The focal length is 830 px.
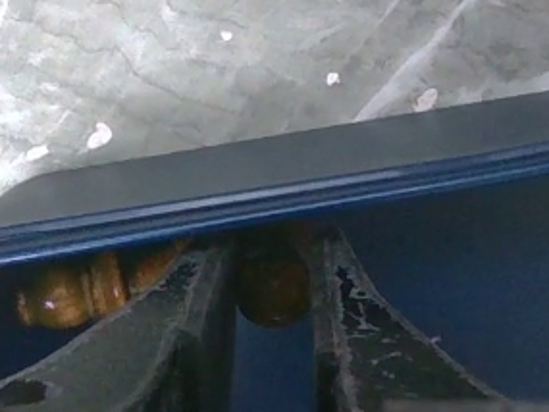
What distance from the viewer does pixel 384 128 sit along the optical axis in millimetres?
159

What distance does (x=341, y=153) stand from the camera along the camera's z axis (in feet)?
0.449

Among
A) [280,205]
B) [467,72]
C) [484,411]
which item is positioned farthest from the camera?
[467,72]

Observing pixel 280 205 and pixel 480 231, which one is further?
pixel 480 231

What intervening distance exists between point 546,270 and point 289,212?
83 millimetres

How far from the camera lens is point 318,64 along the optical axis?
16.9 centimetres

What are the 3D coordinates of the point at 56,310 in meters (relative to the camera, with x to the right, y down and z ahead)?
(-0.039, 0.019, 0.154)

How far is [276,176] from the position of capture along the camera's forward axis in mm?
125

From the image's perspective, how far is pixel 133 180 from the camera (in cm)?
14.7

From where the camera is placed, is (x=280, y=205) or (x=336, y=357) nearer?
(x=336, y=357)

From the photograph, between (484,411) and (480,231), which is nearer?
(484,411)

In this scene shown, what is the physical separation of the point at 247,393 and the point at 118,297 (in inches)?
1.93

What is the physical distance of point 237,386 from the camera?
0.308ft

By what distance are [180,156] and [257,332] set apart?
52mm

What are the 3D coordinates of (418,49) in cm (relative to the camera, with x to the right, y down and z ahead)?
(3.0, -3.2, 16.8)

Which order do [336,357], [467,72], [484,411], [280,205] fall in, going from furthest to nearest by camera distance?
[467,72]
[280,205]
[336,357]
[484,411]

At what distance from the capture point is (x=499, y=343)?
0.588 ft

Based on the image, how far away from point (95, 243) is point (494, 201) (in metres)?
0.090

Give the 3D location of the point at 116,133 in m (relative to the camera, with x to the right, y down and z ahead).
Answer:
(-0.032, -0.015, 0.171)

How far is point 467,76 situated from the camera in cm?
17.0

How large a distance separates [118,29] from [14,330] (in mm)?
64

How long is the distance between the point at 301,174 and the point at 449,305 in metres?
0.067

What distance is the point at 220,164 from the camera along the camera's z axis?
14.5 cm
